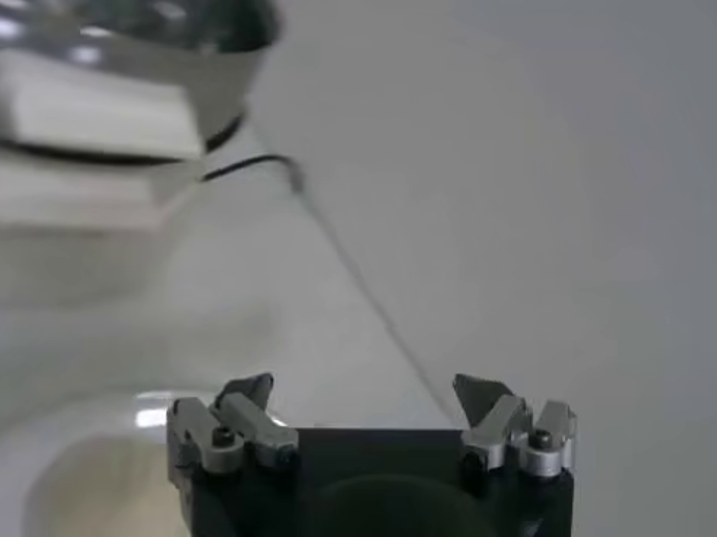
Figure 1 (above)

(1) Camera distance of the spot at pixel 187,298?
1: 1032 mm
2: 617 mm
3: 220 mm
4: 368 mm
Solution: 4: 368 mm
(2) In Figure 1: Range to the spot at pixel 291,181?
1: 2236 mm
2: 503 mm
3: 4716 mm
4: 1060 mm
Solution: 2: 503 mm
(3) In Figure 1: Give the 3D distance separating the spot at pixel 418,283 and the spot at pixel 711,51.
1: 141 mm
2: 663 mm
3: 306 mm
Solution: 3: 306 mm
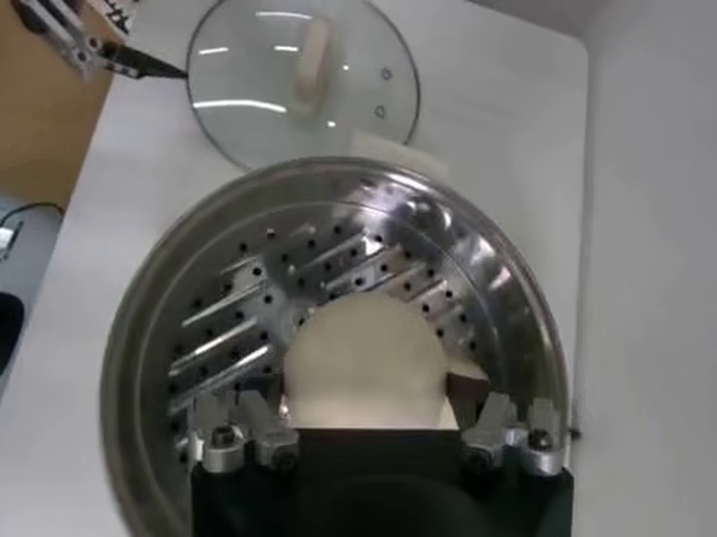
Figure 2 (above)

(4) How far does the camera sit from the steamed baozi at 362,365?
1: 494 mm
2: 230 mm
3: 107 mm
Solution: 2: 230 mm
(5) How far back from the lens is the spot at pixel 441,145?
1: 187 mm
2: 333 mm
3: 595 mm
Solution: 3: 595 mm
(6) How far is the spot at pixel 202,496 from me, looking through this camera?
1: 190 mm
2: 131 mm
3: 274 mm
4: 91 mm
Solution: 2: 131 mm
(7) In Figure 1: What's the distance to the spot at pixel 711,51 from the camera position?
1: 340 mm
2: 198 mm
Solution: 1: 340 mm
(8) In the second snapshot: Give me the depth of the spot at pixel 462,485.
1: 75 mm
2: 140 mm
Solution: 2: 140 mm
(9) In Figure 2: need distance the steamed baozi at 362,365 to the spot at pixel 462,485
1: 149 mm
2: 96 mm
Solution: 2: 96 mm
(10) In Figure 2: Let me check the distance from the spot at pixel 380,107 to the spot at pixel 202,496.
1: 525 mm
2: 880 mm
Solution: 1: 525 mm
